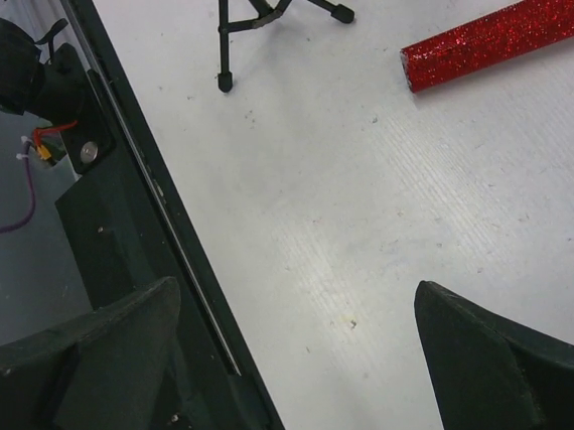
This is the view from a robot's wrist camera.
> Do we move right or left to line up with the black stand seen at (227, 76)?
The answer is left.
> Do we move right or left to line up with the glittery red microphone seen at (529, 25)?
The answer is right.
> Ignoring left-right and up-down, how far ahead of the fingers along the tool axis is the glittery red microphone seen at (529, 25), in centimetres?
Roughly 23.8 centimetres ahead of the tips.
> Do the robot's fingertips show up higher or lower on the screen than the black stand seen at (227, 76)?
In the 2D image, the robot's fingertips appear lower than the black stand seen at (227, 76).
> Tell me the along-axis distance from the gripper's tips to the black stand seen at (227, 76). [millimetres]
329 millimetres from the fingertips.
